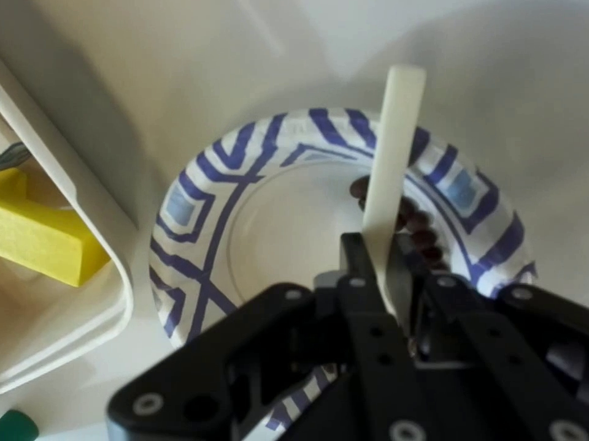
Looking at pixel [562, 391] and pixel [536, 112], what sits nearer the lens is pixel [562, 391].
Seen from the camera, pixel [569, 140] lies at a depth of 16 centimetres.
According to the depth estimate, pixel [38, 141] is 16 centimetres from the camera.
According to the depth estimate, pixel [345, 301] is 12 centimetres from the camera.
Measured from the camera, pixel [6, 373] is 23 centimetres away.
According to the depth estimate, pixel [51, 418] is 31 centimetres from the camera.
